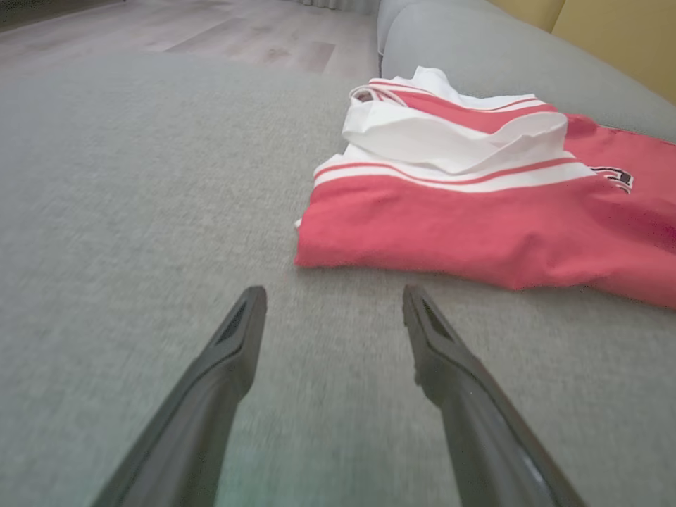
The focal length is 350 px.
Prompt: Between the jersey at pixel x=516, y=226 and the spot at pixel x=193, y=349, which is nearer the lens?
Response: the spot at pixel x=193, y=349

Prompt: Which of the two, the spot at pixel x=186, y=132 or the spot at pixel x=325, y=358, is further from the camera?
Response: the spot at pixel x=186, y=132

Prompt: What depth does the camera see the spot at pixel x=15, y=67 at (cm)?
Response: approximately 118.3 cm

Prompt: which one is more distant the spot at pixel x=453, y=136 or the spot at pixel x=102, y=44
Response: the spot at pixel x=102, y=44

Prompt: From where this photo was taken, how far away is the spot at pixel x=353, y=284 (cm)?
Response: approximately 14.9 cm

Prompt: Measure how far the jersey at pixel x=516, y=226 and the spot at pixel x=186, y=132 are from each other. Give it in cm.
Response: approximately 20.0 cm

